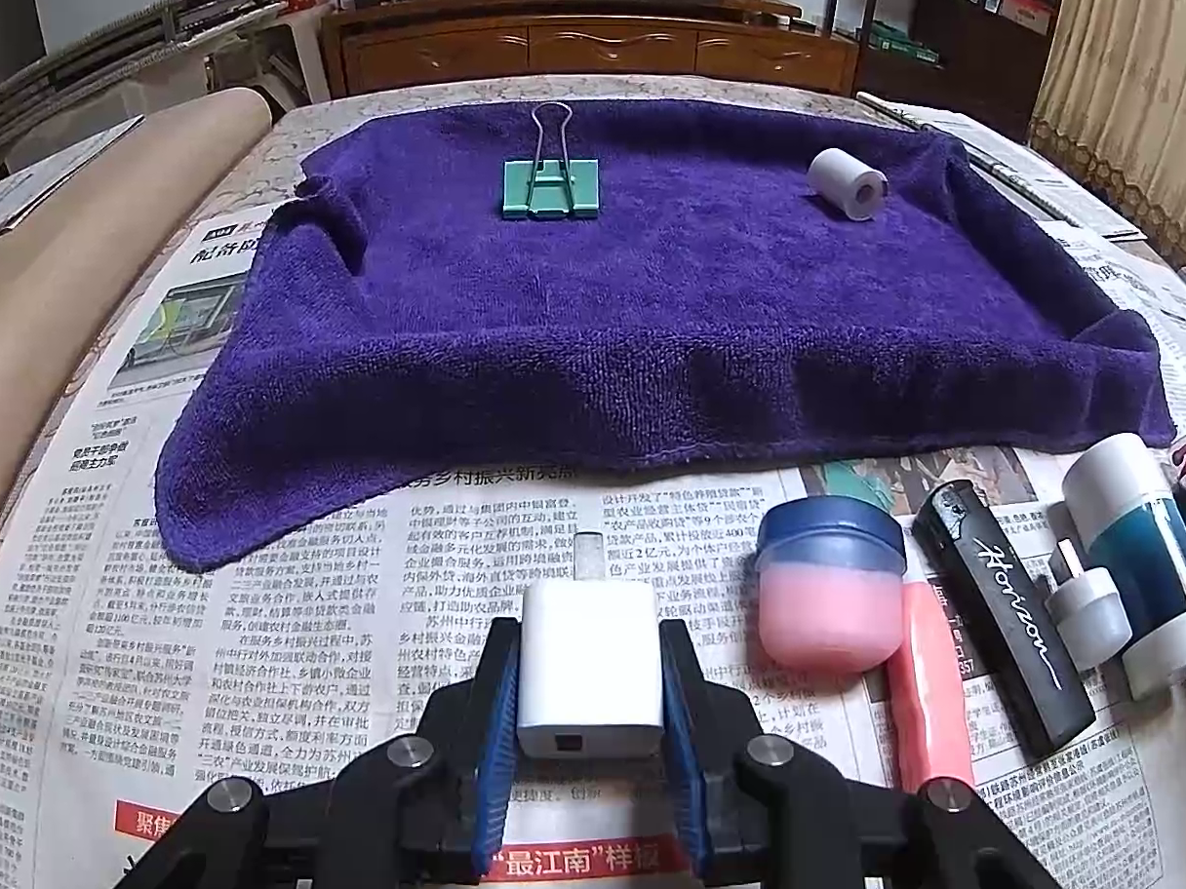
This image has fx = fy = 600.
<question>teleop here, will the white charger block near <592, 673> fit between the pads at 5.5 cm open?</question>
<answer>yes</answer>
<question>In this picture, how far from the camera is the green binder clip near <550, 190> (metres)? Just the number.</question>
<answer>0.236</answer>
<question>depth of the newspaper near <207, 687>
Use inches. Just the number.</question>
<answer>4.7</answer>
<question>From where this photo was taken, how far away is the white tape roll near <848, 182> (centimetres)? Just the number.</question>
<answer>24.0</answer>
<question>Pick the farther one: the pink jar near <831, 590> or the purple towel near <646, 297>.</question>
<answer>purple towel</answer>
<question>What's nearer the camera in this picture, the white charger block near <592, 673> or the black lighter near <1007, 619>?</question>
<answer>white charger block</answer>
